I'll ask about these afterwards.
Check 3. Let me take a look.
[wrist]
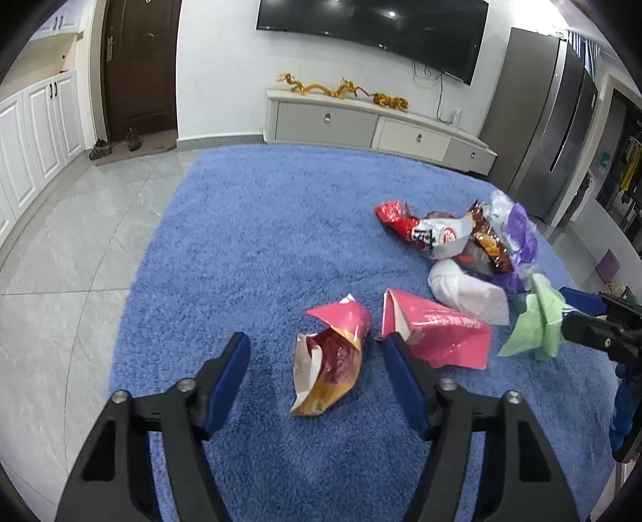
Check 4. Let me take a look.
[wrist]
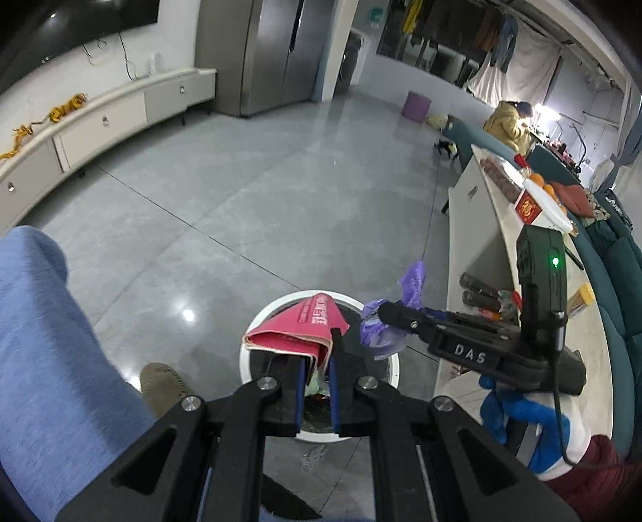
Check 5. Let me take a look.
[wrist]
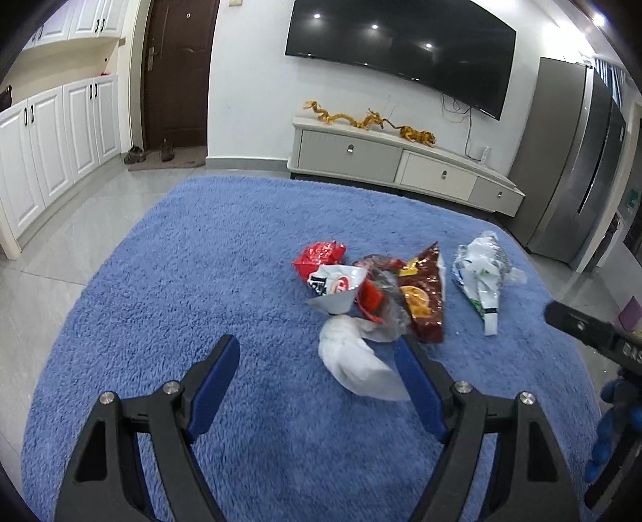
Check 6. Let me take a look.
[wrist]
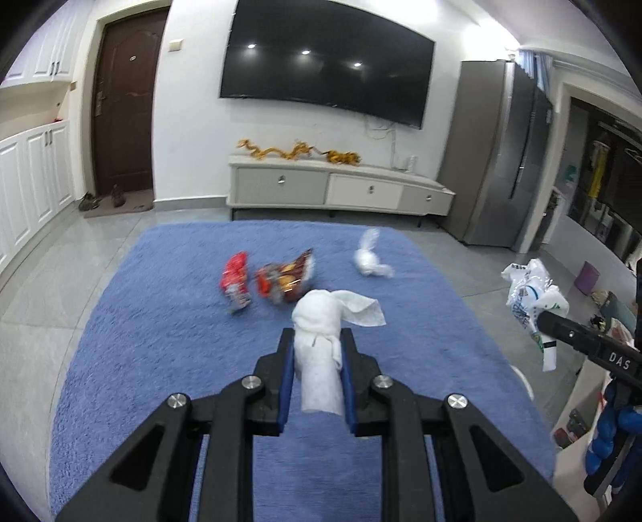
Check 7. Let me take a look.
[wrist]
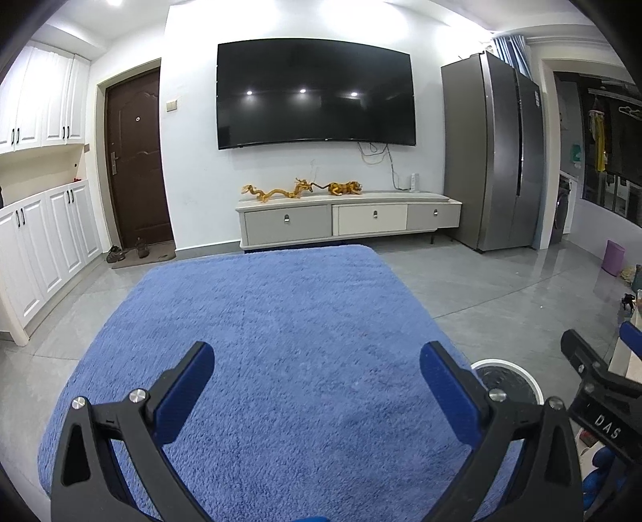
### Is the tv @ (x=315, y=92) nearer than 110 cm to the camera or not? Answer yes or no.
no

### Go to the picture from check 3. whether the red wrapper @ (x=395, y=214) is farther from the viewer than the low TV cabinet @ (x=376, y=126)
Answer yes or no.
no

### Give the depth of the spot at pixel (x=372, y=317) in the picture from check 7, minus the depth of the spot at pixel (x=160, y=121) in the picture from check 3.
-114 cm

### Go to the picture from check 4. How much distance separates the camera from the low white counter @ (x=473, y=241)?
67 cm

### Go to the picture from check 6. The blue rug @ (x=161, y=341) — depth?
23 cm

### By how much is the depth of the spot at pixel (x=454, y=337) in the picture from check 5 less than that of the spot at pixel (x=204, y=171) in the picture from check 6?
132 cm

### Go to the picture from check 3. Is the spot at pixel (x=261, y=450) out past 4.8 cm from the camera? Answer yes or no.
yes

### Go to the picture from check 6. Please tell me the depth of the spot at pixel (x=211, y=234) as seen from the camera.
44 cm

